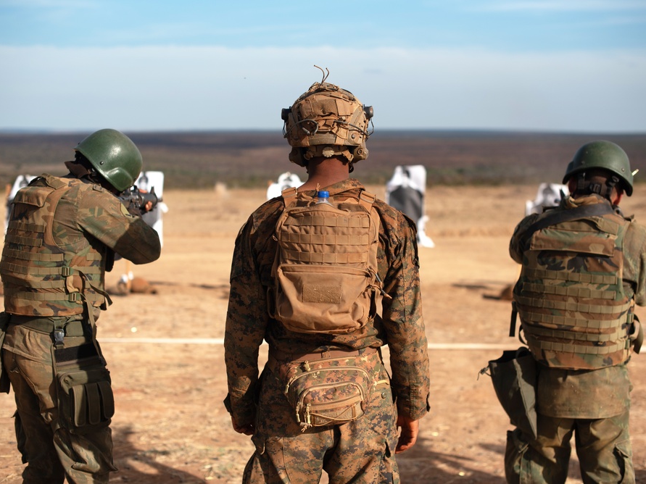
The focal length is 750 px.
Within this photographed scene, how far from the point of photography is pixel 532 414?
4101 mm

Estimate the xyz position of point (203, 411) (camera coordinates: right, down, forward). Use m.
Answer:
(-1.03, 1.46, 6.52)

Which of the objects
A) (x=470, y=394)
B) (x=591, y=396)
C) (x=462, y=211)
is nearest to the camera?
(x=591, y=396)

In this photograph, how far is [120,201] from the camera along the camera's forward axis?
13.7 feet

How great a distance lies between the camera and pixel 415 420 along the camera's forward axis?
3.23m

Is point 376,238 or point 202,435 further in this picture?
point 202,435

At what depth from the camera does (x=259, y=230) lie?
302 cm

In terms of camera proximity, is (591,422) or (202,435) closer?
(591,422)

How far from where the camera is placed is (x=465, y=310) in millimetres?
10687

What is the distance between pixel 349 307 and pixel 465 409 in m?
4.26

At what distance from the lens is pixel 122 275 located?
491 inches

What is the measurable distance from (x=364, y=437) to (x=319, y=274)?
0.71 meters

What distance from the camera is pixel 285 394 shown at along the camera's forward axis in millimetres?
2971

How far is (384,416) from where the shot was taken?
3.08 m

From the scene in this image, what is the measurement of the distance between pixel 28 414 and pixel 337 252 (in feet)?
7.51

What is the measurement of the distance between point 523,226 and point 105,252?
2.38 metres

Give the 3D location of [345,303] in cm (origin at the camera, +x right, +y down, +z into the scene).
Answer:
(8, 23, 280)

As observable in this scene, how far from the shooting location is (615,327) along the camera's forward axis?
4015mm

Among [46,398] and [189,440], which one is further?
[189,440]

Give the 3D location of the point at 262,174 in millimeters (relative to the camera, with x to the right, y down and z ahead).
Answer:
(-4487, -4994, 55565)

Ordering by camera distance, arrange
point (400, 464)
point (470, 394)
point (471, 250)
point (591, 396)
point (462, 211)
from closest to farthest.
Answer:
point (591, 396), point (400, 464), point (470, 394), point (471, 250), point (462, 211)

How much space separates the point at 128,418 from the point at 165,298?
4853 mm

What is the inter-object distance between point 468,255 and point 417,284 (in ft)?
44.1
